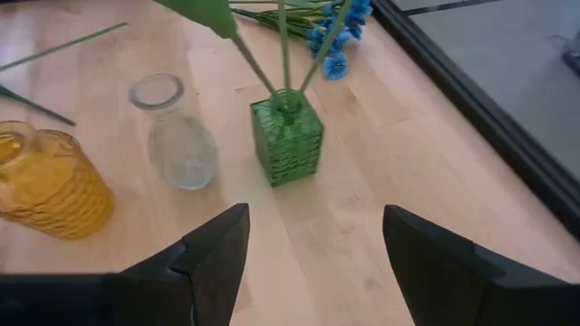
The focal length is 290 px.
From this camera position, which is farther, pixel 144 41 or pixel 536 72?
pixel 536 72

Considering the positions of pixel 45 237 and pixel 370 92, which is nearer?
pixel 45 237

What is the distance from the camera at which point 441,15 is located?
82.07 inches

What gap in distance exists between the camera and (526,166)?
11.69 inches

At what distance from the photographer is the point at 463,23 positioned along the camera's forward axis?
2.036 meters

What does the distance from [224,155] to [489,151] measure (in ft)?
0.964

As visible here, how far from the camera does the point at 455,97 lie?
35.7cm

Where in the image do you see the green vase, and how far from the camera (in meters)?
(286,137), 0.242 meters

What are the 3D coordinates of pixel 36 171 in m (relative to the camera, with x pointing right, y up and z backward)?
(-0.175, -0.005, -0.198)

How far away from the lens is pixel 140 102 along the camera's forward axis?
0.202 meters

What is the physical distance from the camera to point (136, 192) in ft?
0.936

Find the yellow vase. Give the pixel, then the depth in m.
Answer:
[49,185], 0.204 m

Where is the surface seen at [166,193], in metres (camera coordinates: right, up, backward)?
(-0.123, -0.028, -0.286)

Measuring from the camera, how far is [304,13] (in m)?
0.435

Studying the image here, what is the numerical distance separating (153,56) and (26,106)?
15.9 centimetres

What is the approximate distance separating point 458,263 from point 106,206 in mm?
285

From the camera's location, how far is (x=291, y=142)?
0.247m

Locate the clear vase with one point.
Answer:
[178,133]

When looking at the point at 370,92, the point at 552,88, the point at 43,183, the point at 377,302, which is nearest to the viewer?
the point at 43,183

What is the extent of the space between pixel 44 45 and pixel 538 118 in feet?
6.640
